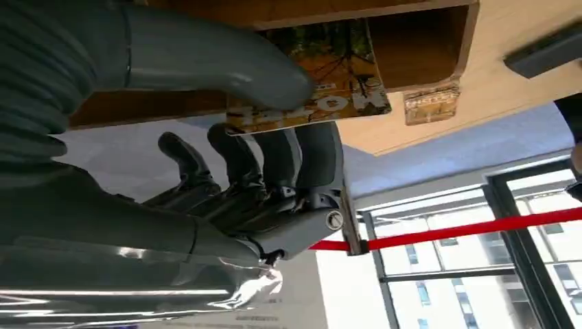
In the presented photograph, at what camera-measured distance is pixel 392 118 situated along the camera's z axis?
434mm
